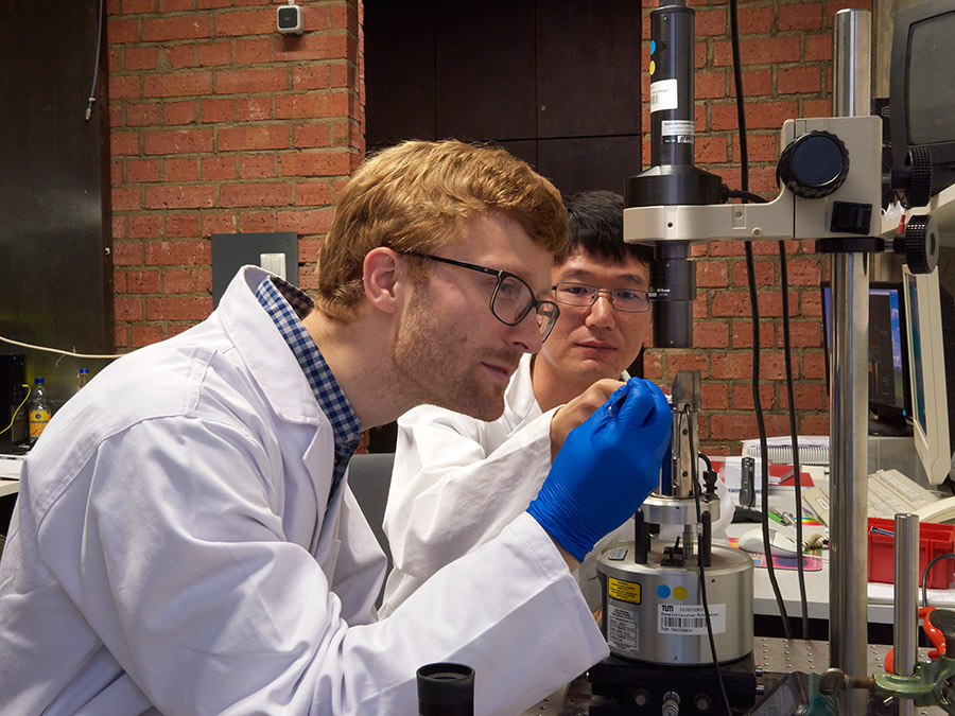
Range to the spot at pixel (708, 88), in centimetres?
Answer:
~302.9 centimetres
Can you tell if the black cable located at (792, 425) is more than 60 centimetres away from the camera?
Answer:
Yes
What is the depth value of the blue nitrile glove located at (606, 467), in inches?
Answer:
~57.6 inches
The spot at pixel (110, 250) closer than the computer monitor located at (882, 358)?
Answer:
No
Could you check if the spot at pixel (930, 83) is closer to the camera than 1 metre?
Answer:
No
